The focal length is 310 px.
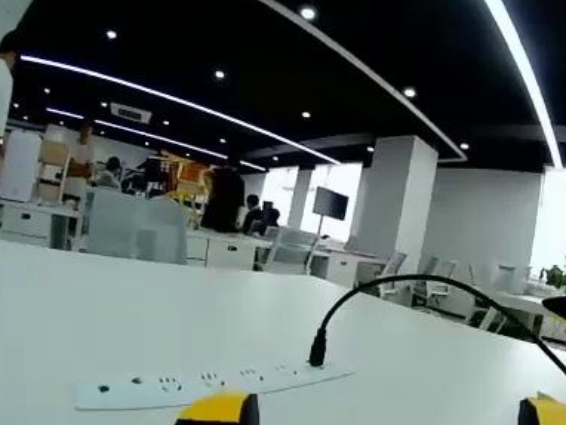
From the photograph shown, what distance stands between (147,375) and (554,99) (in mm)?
3782

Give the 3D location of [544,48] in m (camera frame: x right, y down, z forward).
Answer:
(2.059, -1.572, 1.729)

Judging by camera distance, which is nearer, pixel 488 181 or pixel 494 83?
pixel 494 83

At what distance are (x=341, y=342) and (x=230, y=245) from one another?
77.19 inches

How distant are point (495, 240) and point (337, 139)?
10.544ft

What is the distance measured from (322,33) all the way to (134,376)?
294.5 cm

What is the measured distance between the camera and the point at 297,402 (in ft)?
0.782

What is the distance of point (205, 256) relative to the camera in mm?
2212

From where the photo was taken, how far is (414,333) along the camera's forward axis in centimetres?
50.4

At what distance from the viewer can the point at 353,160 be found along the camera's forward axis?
595.5 centimetres

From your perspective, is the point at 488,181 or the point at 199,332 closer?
the point at 199,332

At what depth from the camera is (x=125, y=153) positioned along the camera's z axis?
6.243 metres

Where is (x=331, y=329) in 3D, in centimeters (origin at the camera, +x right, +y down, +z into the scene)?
(7.2, 18.8, 47.7)

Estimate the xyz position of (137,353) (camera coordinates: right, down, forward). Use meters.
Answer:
(-0.160, 0.131, 0.273)

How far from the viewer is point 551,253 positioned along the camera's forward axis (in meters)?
3.044

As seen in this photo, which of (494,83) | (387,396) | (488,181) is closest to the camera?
(387,396)

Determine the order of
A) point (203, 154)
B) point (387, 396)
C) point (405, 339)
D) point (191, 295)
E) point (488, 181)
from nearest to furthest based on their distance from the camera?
point (387, 396), point (405, 339), point (191, 295), point (488, 181), point (203, 154)

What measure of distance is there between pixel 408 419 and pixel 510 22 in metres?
2.285

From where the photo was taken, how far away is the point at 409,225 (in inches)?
158.25

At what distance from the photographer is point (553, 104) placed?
7.559 ft

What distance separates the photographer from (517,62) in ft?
5.642

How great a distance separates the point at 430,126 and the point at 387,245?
171.8cm
